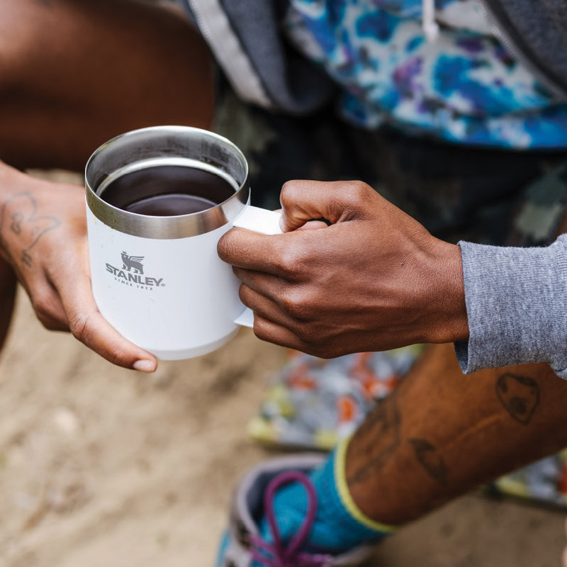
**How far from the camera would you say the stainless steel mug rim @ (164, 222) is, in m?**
It's about 0.528 meters away.

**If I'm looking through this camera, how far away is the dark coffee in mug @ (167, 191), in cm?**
About 59.3 centimeters from the camera.

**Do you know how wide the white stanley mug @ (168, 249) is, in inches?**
Something like 4.0 inches.

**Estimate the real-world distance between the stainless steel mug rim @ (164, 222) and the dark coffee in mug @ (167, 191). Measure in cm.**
roughly 6.9 centimeters

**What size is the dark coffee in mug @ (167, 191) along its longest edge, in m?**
I make the dark coffee in mug @ (167, 191) about 0.076 meters.

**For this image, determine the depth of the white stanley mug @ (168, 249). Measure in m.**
Close to 0.537 meters.

